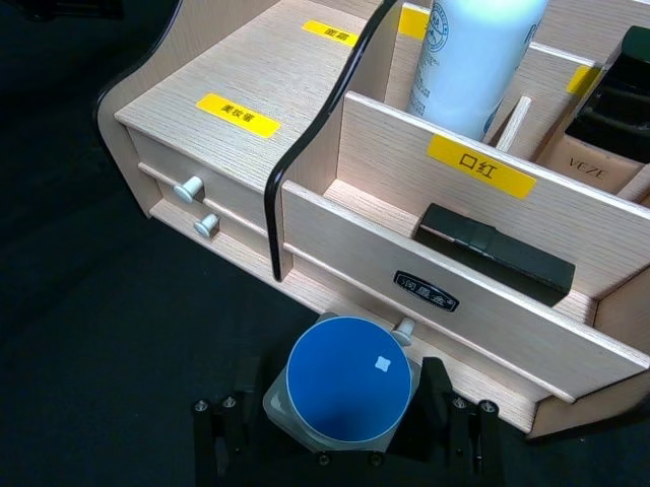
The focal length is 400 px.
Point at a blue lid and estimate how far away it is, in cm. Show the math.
Location: (348, 370)
Endpoints: (286, 379), (410, 379)
Size in pixels = 410 − 286 = 124 px
Actual size ≈ 5.2 cm
Depth = focal length × actual size ÷ size in pixels = 400 × 5.2 ÷ 124 = 16.8 cm
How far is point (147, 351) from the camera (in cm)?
22.6
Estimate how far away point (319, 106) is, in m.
0.226
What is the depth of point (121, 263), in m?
0.257
